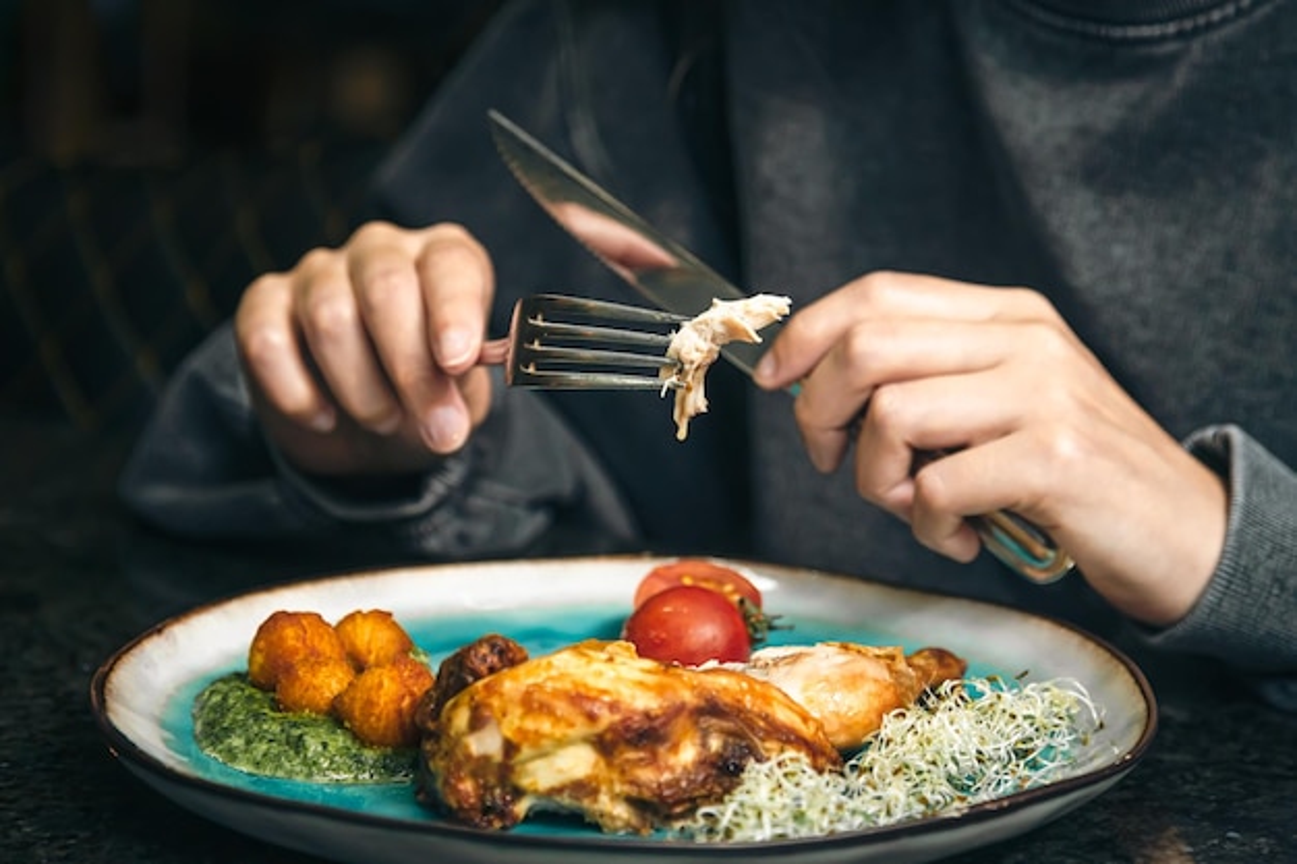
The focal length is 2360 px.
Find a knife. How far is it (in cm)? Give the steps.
Pixel: (699, 293)
Edge pixels: (487, 114), (1063, 574)
Span in pixels = √((1063 − 487)² + (574 − 114)²) = 737 px
True span ≈ 22.8 cm
Distance = focal length × true span ÷ span in pixels = 2360 × 22.8 ÷ 737 = 73.0 cm
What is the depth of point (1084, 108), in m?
0.861
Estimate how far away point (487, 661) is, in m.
0.553
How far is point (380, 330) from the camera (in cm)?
73.3
